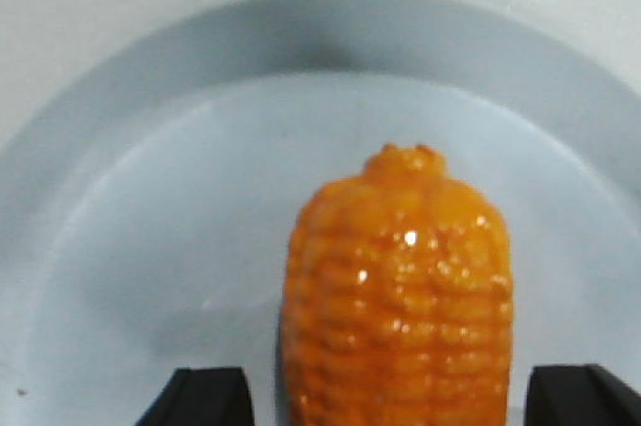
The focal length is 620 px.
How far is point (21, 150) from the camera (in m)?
0.14
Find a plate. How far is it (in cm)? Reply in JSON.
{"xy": [136, 213], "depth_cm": 14.0}
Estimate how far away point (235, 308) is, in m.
0.14
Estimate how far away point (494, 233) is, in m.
0.11
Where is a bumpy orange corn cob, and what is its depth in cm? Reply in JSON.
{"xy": [398, 288], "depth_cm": 10.3}
